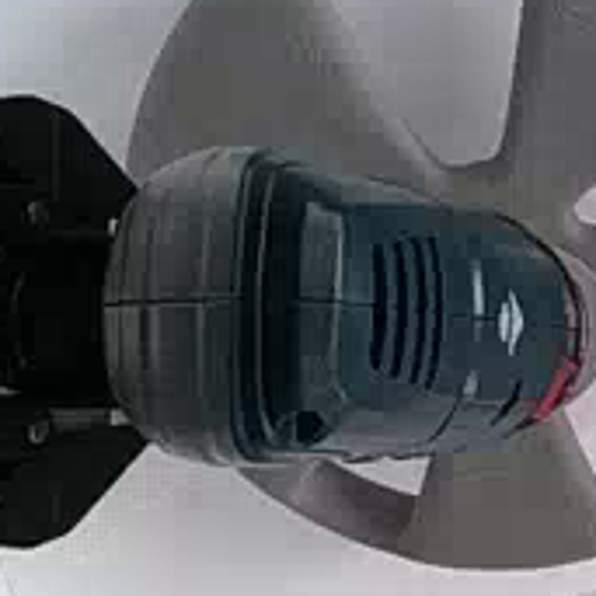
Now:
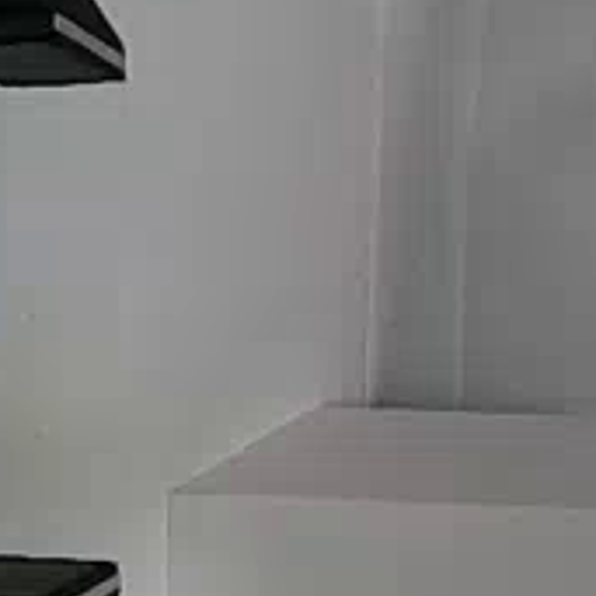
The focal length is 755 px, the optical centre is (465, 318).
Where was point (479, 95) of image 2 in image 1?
out of view
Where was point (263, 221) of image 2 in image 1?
out of view
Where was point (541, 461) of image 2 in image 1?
out of view
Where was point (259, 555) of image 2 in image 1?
out of view
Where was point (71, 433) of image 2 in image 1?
out of view
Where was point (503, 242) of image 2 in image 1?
out of view
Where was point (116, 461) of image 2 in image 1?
out of view
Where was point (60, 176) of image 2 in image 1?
out of view
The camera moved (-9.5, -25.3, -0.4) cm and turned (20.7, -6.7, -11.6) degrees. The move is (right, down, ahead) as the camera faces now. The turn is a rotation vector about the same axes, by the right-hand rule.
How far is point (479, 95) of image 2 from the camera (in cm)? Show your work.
Same point in image 1: out of view, so can't triangulate
Depth ≈ 95.1 cm
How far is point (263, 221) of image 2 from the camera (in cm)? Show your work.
Same point in image 1: out of view, so can't triangulate
Depth ≈ 53.4 cm
